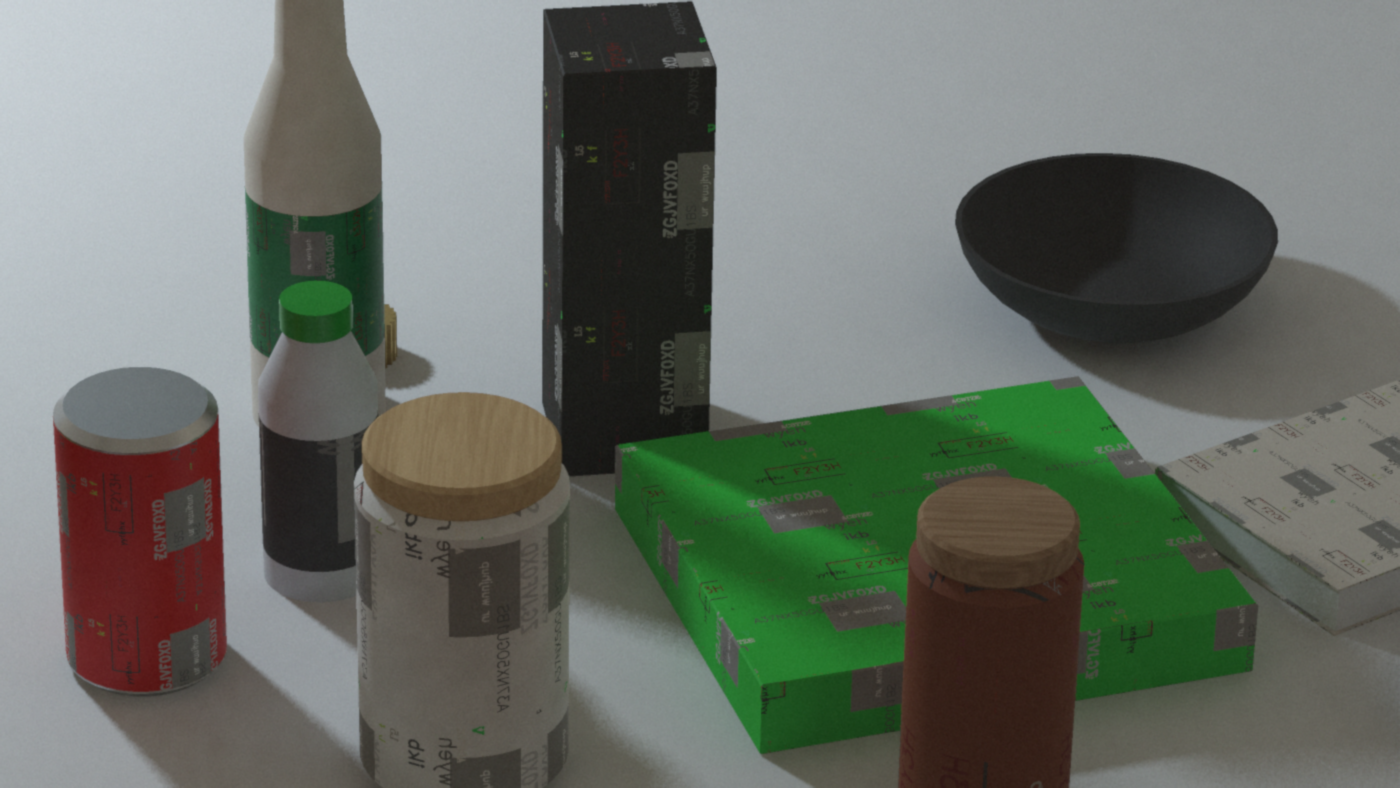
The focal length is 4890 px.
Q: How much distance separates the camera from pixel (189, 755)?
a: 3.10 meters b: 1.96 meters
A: b
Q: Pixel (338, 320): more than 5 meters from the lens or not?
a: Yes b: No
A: b
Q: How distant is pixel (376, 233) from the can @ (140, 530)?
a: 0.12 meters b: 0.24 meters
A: b
